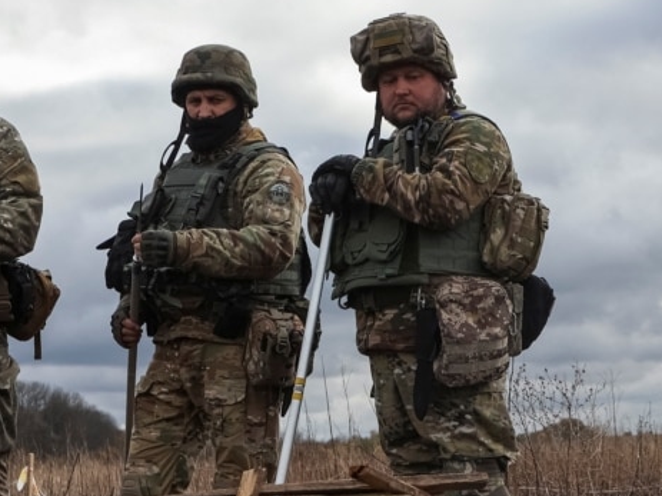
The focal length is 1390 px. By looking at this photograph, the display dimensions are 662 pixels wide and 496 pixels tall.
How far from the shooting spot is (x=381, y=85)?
19.4ft

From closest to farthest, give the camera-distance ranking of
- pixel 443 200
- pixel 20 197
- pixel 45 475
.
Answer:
pixel 443 200, pixel 20 197, pixel 45 475

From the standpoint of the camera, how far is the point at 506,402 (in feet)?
18.1

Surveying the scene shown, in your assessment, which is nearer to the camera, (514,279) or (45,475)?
(514,279)

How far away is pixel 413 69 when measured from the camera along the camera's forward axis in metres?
5.81

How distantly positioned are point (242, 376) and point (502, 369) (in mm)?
1300

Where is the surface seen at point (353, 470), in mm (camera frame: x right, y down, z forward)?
(70, 689, 4316)

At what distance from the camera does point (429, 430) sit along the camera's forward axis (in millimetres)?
5386

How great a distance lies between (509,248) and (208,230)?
1.32 m

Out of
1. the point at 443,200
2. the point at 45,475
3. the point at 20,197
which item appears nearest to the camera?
the point at 443,200

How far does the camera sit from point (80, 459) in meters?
15.7

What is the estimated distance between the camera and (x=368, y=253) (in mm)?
5637

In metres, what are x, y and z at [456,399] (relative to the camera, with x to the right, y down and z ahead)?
(0.49, 0.59, 5.40)

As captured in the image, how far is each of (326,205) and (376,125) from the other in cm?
62

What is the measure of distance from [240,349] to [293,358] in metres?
0.24

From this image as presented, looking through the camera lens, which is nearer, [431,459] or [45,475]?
[431,459]

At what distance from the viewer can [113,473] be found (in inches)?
558

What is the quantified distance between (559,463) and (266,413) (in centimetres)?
471

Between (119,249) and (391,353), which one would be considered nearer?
(391,353)

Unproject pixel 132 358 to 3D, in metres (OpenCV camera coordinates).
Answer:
(-0.91, 0.51, 6.64)

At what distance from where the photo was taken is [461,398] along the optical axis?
5401 millimetres

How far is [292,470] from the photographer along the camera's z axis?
1044cm

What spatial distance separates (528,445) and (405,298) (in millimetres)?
5440
